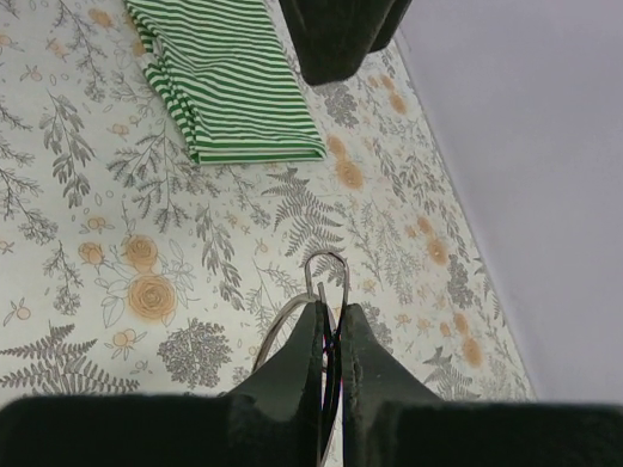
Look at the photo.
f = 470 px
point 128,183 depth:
0.419 meters
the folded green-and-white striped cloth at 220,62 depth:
0.525 meters
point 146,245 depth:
0.405 meters
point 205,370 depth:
0.388 meters
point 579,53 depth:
0.634 meters
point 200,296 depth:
0.414 meters
